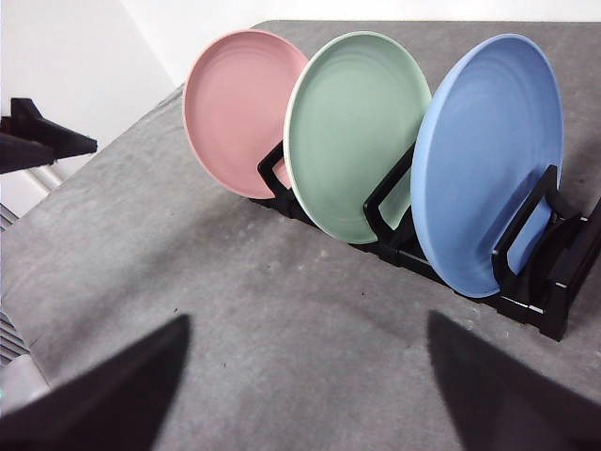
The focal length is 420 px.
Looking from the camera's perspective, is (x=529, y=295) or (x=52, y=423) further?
(x=529, y=295)

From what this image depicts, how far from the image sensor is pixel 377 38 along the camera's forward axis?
0.40 m

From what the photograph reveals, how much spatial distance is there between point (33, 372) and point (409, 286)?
462mm

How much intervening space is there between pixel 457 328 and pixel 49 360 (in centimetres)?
48.0

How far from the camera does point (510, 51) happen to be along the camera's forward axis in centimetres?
31.3

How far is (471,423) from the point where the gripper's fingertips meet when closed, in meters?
0.05

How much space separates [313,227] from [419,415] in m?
0.24

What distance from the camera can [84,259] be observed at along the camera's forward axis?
63.4 centimetres

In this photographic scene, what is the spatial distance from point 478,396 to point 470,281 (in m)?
0.27

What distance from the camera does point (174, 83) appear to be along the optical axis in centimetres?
160.8

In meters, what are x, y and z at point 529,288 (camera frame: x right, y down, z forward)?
(0.180, 0.053, 0.346)

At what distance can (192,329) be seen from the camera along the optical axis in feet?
1.55

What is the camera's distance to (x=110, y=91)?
1.46m

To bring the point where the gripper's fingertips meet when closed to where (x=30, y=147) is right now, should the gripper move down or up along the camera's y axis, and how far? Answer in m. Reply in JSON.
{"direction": "up", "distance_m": 0.083}

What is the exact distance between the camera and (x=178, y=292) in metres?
0.52

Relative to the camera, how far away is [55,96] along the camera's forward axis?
134.7cm

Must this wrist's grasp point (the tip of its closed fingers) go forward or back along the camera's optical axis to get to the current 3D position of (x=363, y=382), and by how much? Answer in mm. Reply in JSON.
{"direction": "forward", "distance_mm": 242}

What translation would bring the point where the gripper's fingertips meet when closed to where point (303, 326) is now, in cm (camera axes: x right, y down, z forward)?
(-0.5, 7.2, 29.8)

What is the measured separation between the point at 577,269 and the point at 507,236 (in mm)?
52

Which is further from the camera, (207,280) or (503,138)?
(207,280)

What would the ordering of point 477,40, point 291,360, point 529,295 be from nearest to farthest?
point 529,295, point 291,360, point 477,40

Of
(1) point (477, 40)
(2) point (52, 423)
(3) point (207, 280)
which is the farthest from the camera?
(1) point (477, 40)

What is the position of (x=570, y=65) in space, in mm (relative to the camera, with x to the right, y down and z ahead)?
(332, -202, 538)

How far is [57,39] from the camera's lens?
129.8 cm

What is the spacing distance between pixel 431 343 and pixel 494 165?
16.3cm

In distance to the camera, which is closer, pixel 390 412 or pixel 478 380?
pixel 478 380

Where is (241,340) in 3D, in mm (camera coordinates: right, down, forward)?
(-68, 120, 435)
